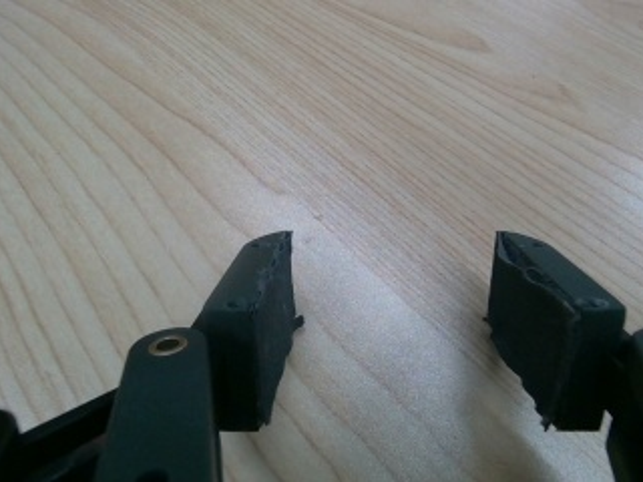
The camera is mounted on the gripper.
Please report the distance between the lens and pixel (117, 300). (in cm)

It's about 11.7 cm away.

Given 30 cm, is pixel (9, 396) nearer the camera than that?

yes

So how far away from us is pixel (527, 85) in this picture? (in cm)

Maybe 14.5 cm.

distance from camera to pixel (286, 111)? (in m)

Looks like 0.146 m.

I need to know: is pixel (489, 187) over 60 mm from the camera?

yes

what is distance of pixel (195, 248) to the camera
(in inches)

Approximately 4.8 in.

